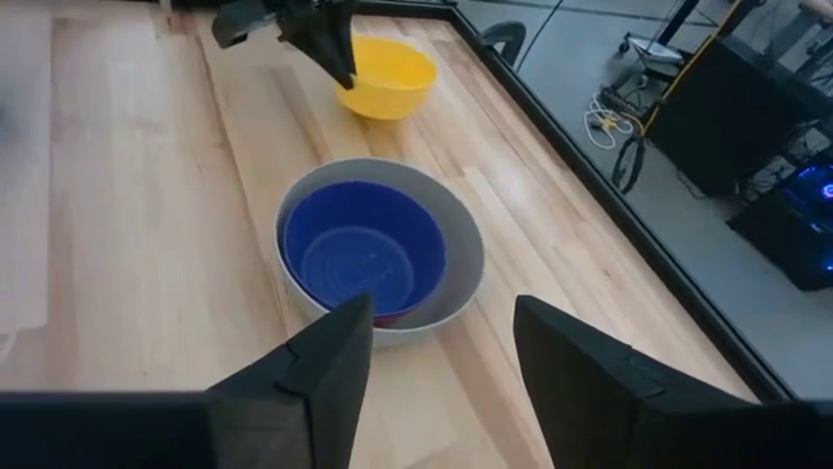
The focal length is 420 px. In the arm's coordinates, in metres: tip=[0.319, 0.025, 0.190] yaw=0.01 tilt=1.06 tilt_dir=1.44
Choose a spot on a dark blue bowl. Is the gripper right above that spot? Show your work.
Dark blue bowl: pixel (365, 254)
Where the gripper would land: (349, 466)
Gap right in the picture: about -0.003 m
Gap up in the picture: about 0.157 m
Picture right, in the arm's axes = (cos(yaw), sin(yaw)) = (cos(0.01), sin(0.01)) = (1.000, 0.010)
Picture up, in the arm's axes = (-sin(yaw), cos(yaw)) = (-0.010, 1.000)
Move = gap right * picture right + gap up * picture up = -0.003 * (1.000, 0.010) + 0.157 * (-0.010, 1.000) = (-0.005, 0.157) m
Goal = tip + move = (0.319, 0.025) + (-0.005, 0.157) = (0.314, 0.182) m
Distance to move = sqrt((-0.005)^2 + 0.157^2) = 0.157 m
Lined up (within 0.02 m)? 0.157 >= 0.02, so no
